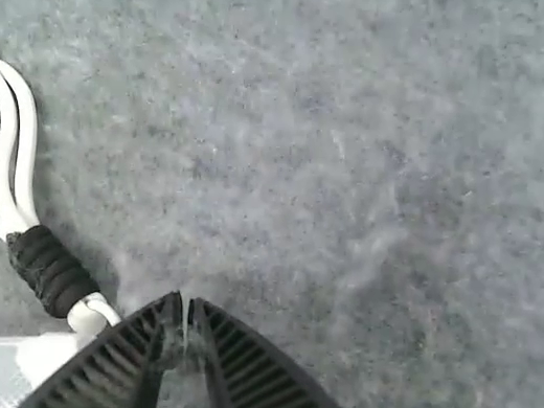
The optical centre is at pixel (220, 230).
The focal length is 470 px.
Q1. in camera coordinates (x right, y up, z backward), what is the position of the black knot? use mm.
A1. (-54, -13, -150)

